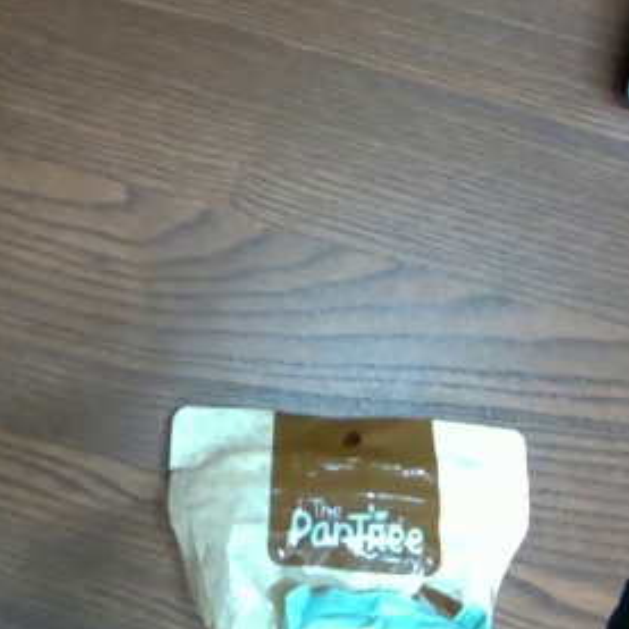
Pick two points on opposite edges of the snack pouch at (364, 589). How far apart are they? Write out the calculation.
True span ~ 12.5 cm
Edge pixels: (188, 582), (494, 595)
Span in the image = sqrt((494 - 188)**2 + (595 - 582)**2) = 306 px
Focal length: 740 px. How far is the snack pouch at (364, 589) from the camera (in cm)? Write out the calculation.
Depth = focal length * true span / span in the image = 740 * 12.5 / 306 = 30.2 cm
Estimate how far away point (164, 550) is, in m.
0.33
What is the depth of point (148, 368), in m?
0.33
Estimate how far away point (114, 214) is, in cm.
34.1
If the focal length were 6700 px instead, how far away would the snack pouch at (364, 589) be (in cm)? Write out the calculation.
Depth = focal length * true span / span in the image = 6700 * 12.5 / 306 = 273.7 cm
